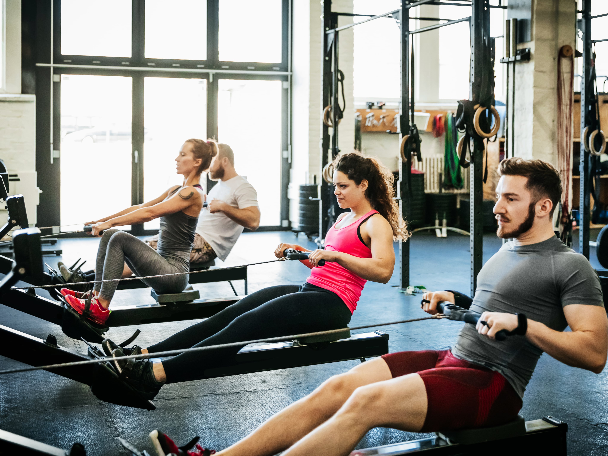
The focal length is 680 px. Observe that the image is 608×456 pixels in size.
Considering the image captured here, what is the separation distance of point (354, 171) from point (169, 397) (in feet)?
4.02

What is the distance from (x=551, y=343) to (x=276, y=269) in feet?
15.7

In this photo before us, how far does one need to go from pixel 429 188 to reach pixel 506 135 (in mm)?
3549

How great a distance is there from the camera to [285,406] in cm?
283

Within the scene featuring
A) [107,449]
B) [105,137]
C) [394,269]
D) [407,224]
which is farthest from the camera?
[105,137]

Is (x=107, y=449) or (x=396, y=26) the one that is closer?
(x=107, y=449)

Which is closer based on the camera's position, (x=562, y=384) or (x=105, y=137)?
(x=562, y=384)

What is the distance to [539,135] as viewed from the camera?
5767mm

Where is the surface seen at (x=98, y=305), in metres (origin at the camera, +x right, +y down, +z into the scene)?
(-0.94, 0.36, 3.15)

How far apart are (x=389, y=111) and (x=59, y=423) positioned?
7553mm

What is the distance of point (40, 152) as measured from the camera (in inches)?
330

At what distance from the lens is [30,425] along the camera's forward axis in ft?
8.29

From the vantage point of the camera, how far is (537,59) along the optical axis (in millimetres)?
5776

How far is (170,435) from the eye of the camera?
2.46 m

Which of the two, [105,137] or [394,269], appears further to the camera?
[105,137]

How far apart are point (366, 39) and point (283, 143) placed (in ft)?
6.47

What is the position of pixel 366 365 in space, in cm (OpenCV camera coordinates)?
(17, 37, 181)

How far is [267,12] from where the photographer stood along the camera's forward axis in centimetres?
928

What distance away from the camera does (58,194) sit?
853 cm

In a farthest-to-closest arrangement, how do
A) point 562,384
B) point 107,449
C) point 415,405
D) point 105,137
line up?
1. point 105,137
2. point 562,384
3. point 107,449
4. point 415,405

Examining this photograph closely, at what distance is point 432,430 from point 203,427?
114 cm

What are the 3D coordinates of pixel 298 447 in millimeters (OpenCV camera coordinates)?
(-12, 493, 1531)

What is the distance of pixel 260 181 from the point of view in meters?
9.49
